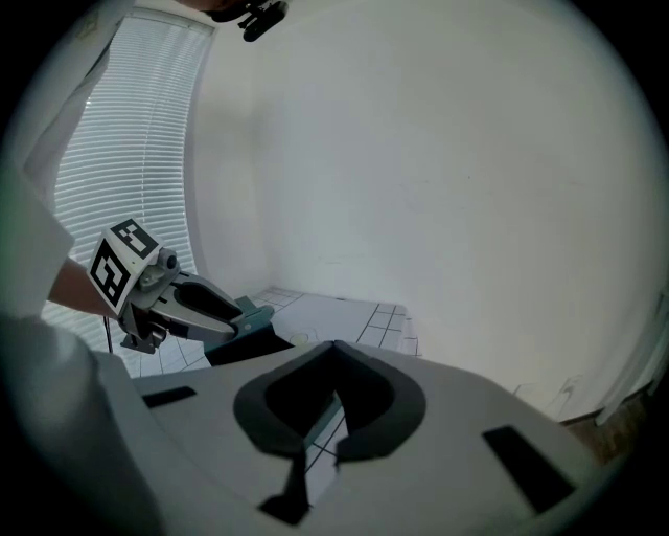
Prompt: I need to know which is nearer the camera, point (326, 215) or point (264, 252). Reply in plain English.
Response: In the depth comparison of point (326, 215) and point (264, 252), the closer one is point (326, 215).

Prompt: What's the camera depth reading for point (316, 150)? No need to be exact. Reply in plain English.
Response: Measured from the camera, point (316, 150) is 17 inches away.

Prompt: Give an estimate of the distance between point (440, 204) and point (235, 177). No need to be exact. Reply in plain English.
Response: Going straight from point (440, 204) to point (235, 177) covers 29 inches.

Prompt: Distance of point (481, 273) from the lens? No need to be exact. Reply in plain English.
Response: The camera sees point (481, 273) at a depth of 12 inches.

